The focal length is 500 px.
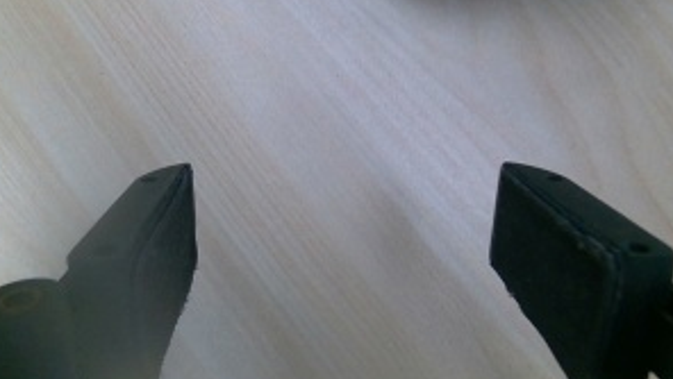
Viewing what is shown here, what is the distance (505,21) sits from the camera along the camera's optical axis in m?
0.159

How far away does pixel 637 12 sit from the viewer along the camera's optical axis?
0.160 metres

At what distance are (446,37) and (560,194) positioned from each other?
8.5 cm

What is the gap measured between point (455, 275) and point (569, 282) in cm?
8.0

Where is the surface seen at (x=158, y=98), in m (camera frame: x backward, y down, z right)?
(-0.156, -0.030, -0.058)

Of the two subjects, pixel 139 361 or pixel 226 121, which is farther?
pixel 226 121

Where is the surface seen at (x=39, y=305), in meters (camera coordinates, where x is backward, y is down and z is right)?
(-0.062, 0.015, -0.039)

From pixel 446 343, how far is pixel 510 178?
8.0 cm

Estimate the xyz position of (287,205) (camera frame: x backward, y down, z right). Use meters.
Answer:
(-0.157, 0.005, -0.016)

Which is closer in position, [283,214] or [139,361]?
[139,361]

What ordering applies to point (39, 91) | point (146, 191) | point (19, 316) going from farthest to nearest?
point (39, 91)
point (146, 191)
point (19, 316)

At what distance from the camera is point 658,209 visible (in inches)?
6.33

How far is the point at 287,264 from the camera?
0.517ft

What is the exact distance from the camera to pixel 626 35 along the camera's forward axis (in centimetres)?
16.0

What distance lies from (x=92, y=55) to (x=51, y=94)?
0.061ft

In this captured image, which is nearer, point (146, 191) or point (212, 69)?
point (146, 191)

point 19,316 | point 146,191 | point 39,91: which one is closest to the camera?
point 19,316

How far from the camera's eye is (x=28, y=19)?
155mm

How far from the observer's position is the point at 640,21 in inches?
6.31

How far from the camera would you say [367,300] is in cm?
15.8

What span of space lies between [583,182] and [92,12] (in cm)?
16.8

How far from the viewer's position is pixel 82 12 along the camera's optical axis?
15.6 cm
